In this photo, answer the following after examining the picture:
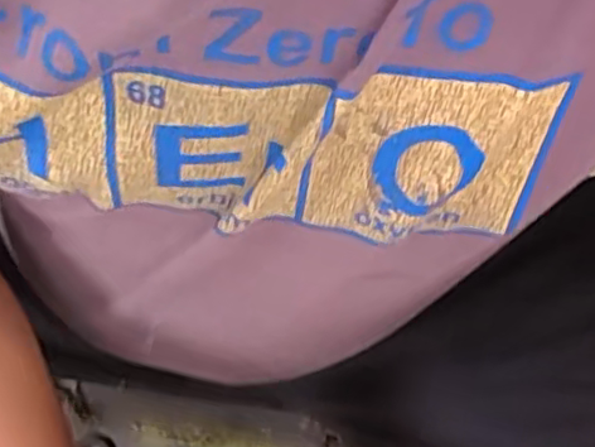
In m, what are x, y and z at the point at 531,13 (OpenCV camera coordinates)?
(0.071, -0.063, 0.214)

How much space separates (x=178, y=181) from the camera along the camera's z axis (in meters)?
0.296

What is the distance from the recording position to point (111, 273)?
1.230ft

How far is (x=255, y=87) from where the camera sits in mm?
254

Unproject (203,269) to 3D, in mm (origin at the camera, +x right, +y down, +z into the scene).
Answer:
(-41, 21, 347)

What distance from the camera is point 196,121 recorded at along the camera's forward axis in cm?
26.3

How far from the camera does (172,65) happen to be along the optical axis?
0.247 metres

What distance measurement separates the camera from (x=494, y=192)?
278 mm

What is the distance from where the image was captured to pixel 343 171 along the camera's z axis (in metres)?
0.281

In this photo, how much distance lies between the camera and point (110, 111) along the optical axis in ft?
0.867

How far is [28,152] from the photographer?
0.288 meters

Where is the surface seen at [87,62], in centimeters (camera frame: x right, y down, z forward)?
(-6.1, -4.8, 22.7)
